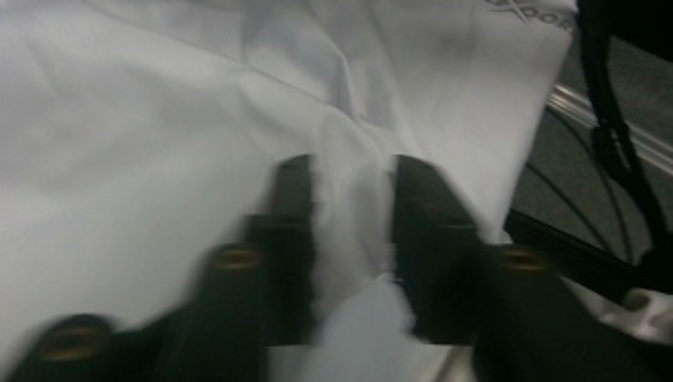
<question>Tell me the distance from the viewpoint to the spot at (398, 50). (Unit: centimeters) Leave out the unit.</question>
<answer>19.9</answer>
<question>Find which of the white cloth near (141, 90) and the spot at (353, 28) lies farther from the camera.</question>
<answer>spot at (353, 28)</answer>
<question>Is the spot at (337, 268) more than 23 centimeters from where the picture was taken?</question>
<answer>no</answer>
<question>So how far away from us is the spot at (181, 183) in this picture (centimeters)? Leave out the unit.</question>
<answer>14.5</answer>
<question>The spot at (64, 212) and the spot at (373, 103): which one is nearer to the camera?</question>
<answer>spot at (64, 212)</answer>
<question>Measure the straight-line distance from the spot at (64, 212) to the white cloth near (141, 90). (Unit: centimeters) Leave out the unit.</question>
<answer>5.5</answer>
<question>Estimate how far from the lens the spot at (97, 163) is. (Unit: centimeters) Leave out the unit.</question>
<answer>14.3</answer>
